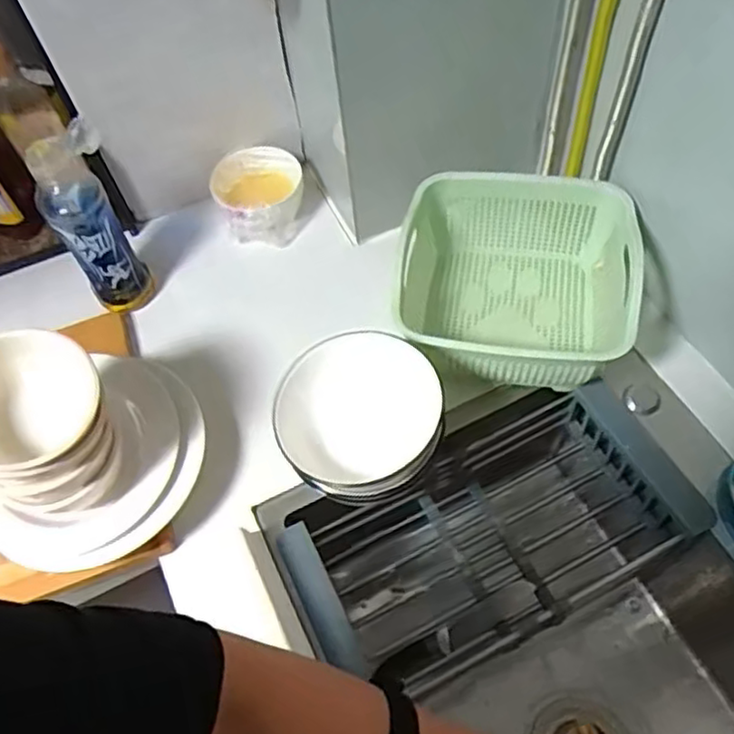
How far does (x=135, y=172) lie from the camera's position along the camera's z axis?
2.862 feet

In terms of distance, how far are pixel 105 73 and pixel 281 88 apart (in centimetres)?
19.9

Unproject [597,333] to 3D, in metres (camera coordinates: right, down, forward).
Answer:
(0.234, -0.035, 0.691)

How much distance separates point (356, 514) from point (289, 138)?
1.610ft

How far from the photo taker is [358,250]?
33.15 inches

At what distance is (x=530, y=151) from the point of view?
924mm

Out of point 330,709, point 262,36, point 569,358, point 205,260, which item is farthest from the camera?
point 205,260

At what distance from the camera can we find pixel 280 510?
680mm

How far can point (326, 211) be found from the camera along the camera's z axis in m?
0.88

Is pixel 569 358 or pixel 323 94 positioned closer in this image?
pixel 569 358

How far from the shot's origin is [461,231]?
2.657ft

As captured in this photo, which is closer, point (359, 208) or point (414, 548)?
point (414, 548)

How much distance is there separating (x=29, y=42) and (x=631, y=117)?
25.88 inches

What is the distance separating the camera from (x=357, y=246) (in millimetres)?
846

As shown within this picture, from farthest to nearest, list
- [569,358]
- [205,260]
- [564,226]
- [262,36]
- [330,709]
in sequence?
[205,260], [564,226], [262,36], [569,358], [330,709]

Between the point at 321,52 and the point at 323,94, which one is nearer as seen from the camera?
the point at 321,52

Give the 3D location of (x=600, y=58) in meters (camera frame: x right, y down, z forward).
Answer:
(0.233, -0.308, 0.680)

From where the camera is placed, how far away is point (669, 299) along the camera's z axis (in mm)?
758

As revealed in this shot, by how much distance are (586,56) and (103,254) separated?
0.55 metres

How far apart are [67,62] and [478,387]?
0.53 metres

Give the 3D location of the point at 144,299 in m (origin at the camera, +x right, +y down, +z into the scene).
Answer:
(-0.270, -0.082, 0.824)

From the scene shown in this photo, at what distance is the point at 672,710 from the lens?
740 mm

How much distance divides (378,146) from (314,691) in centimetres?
70.5
